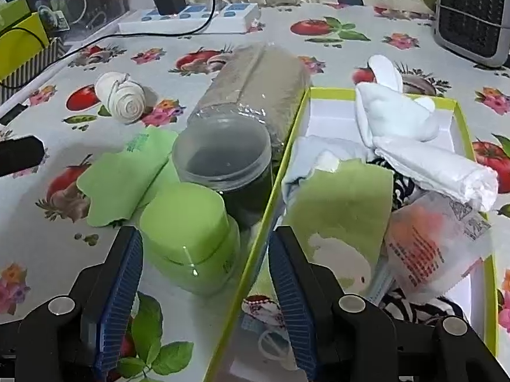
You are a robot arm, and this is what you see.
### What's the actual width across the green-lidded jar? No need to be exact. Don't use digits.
seven centimetres

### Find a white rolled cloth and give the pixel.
(432, 165)

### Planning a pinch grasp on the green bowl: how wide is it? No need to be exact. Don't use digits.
green bowl not visible

